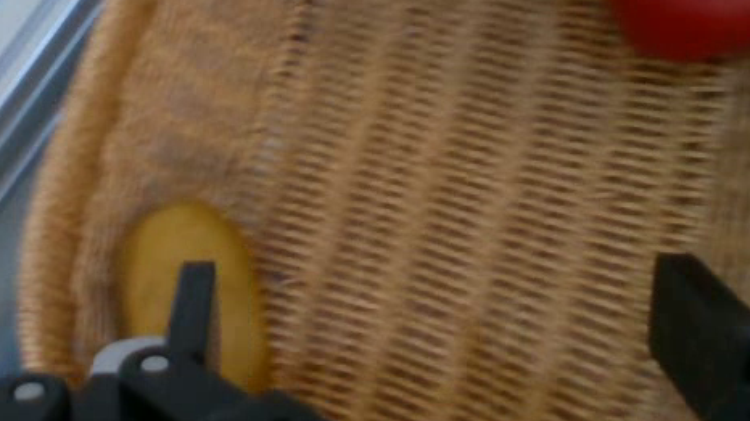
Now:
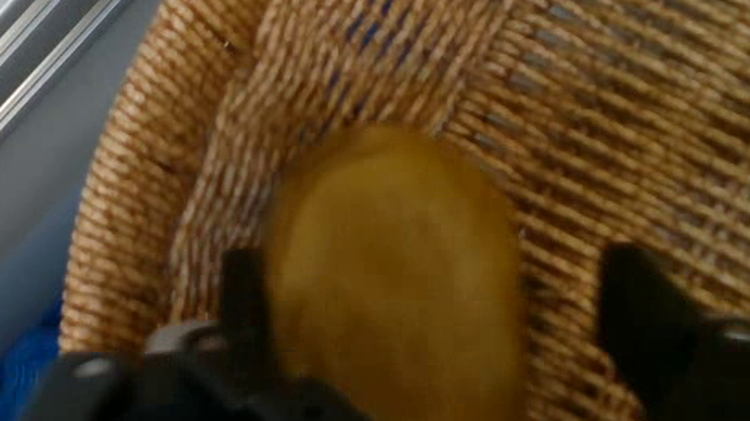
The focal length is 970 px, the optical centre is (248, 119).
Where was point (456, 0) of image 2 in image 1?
[212, 131]
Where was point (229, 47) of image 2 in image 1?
[88, 169]
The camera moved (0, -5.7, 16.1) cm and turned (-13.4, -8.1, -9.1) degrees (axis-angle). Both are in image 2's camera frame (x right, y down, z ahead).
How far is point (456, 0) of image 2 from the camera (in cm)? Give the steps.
Same point in image 1: (212, 131)
Lens distortion: small
With the camera's turn undone = (212, 131) rotated by (13.4, 8.1, 9.1) degrees = (367, -94)
Disparity in y = -94 - 0 = -94 px
Pixels from centre = -94 - 119 = -213 px
Depth = (focal length * move down - pixels from centre * move ahead) / disparity = (970 * (-5.7) - (-213) * 16.1) / (-94) = (-5529 - (-3429.3)) / (-94) = -2099.7 / (-94) = 22.3 cm
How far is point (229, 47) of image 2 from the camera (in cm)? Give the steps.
Same point in image 1: (88, 169)
Lens distortion: small
With the camera's turn undone = (88, 169) rotated by (13.4, 8.1, 9.1) degrees = (237, -74)
Disparity in y = -74 - 47 = -121 px
Pixels from centre = -74 - 119 = -193 px
Depth = (focal length * move down - pixels from centre * move ahead) / disparity = (970 * (-5.7) - (-193) * 16.1) / (-121) = (-5529 - (-3107.3)) / (-121) = -2421.7 / (-121) = 20.0 cm
